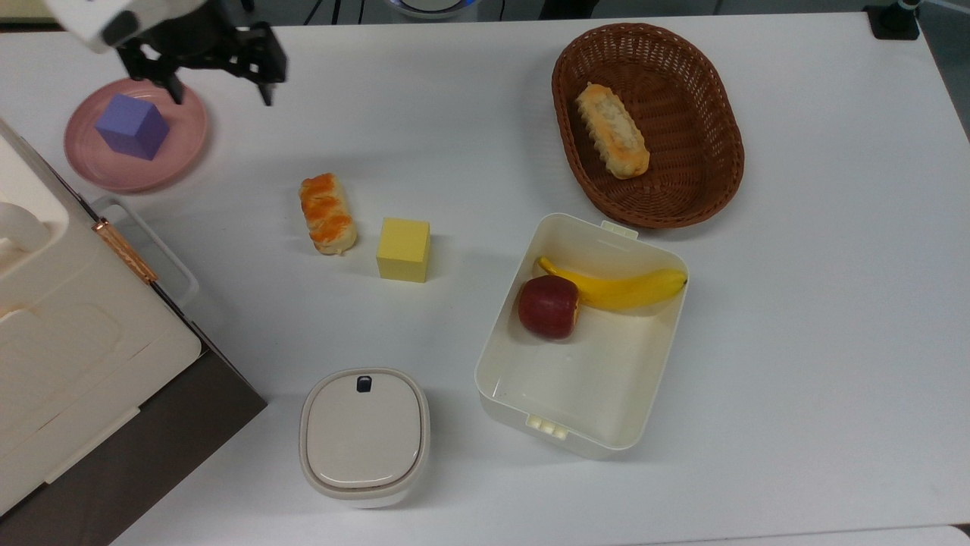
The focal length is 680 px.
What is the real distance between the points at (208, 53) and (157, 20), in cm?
7.1
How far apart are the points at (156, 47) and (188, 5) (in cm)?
7.0
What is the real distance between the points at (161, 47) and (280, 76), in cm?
11.3
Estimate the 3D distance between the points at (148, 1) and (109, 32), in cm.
3.9
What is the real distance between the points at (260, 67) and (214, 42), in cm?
7.6
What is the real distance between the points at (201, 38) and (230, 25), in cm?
4.3
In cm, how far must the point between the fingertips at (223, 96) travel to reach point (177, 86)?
4.6
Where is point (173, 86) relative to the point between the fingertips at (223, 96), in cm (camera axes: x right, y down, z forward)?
-4.1, -0.3, -2.6
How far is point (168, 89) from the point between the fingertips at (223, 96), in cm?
5.4
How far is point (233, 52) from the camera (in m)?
0.634
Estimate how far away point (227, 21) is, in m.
0.613
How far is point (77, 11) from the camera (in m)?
0.508
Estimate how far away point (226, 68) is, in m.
0.646
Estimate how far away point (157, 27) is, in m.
0.562
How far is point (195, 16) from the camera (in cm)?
56.3
